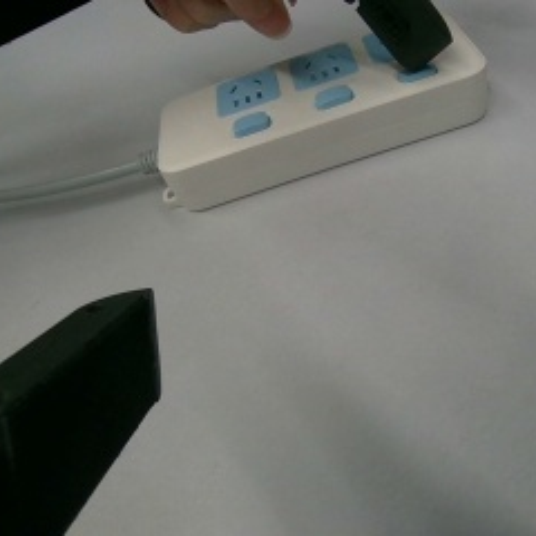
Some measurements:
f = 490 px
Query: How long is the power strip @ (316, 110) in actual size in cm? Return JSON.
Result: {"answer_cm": 16.1}
